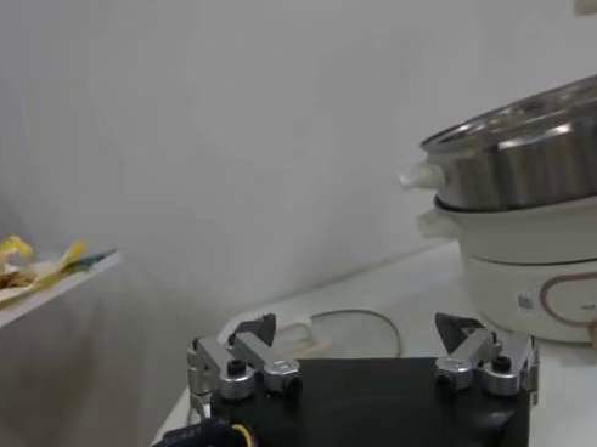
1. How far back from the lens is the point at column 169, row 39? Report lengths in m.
0.735 metres
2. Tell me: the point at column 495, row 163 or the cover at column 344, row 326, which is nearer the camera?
the point at column 495, row 163
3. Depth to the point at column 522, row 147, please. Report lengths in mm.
321 millimetres
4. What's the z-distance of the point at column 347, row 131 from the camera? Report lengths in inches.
28.9 inches
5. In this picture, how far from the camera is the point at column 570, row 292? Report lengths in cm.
33.4 centimetres
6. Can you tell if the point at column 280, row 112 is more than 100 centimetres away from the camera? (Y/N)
N
